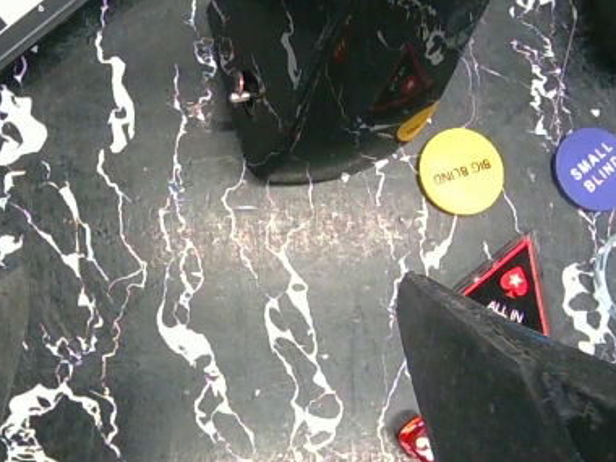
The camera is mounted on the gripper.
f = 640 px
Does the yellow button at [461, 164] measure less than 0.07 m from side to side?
yes
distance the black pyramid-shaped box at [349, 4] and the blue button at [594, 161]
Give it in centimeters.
approx. 23.0 cm
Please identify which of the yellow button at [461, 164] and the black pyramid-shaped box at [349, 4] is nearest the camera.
the black pyramid-shaped box
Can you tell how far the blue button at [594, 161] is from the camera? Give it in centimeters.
approx. 35.5 cm
